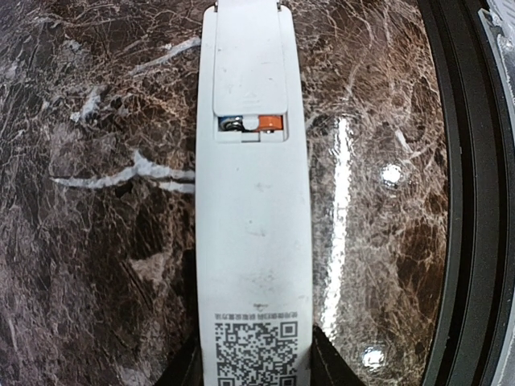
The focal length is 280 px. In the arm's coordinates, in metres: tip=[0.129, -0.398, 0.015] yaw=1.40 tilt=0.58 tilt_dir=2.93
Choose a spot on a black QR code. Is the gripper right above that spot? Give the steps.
Black QR code: at (256, 353)
Where the gripper would land: (257, 340)
Error right in the image: about -0.001 m
Error up in the image: about 0.003 m
Image right, in the arm's axes = (cos(yaw), sin(yaw)) = (cos(1.40), sin(1.40)) = (0.170, 0.985)
Image up, in the arm's axes = (-sin(yaw), cos(yaw)) = (-0.985, 0.170)
Move = error right * image right + error up * image up = -0.001 * (0.170, 0.985) + 0.003 * (-0.985, 0.170) = (-0.003, 0.000) m
Target = tip + move = (0.129, -0.398) + (-0.003, 0.000) = (0.126, -0.398) m
Length of the move = sqrt((-0.003)^2 + 0.000^2) = 0.003 m
Lined up (within 0.02 m)? 0.003 < 0.02, so yes
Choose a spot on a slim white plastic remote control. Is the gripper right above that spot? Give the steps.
Slim white plastic remote control: at (254, 268)
Where the gripper would land: (257, 340)
Error right in the image: about -0.001 m
Error up in the image: about 0.029 m
Image right, in the arm's axes = (cos(yaw), sin(yaw)) = (cos(1.40), sin(1.40)) = (0.170, 0.985)
Image up, in the arm's axes = (-sin(yaw), cos(yaw)) = (-0.985, 0.170)
Move = error right * image right + error up * image up = -0.001 * (0.170, 0.985) + 0.029 * (-0.985, 0.170) = (-0.029, 0.004) m
Target = tip + move = (0.129, -0.398) + (-0.029, 0.004) = (0.100, -0.394) m
Length of the move = sqrt((-0.029)^2 + 0.004^2) = 0.029 m
Lined up (within 0.02 m)? 0.029 >= 0.02, so no
